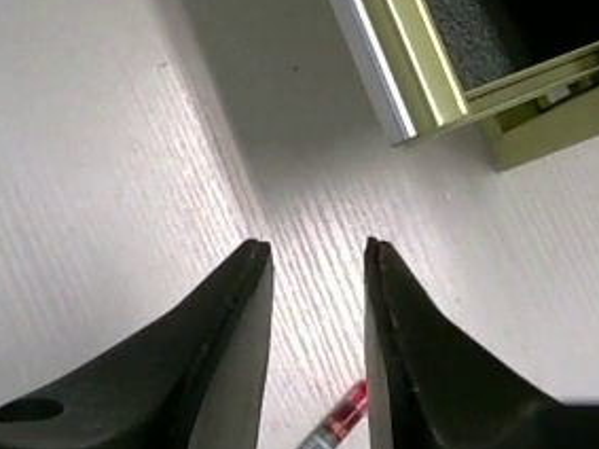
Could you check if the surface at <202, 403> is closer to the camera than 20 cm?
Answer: Yep
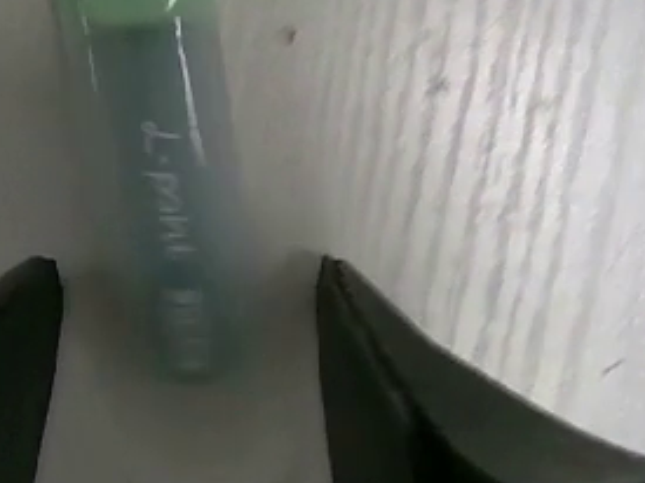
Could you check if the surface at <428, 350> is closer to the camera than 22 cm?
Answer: Yep
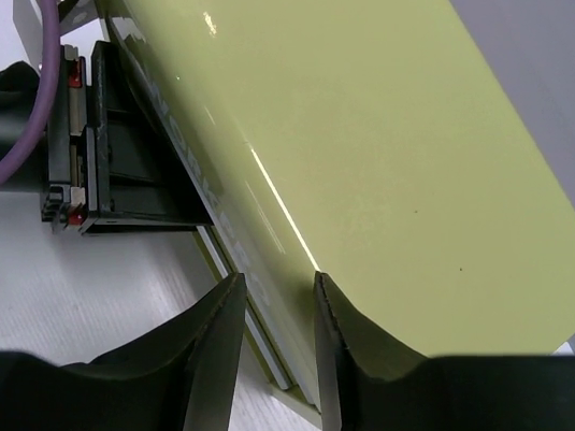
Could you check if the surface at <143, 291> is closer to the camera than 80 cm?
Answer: Yep
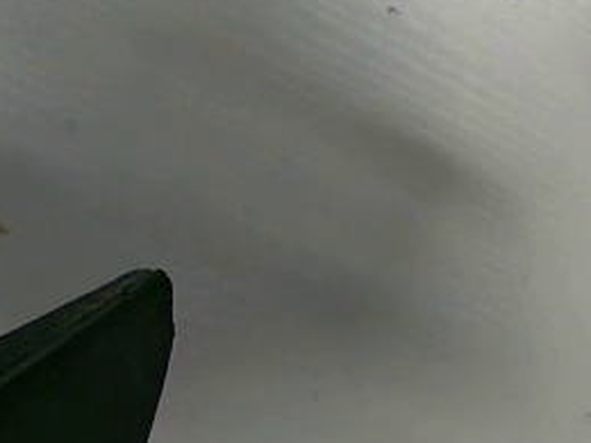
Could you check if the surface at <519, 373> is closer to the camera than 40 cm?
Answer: Yep
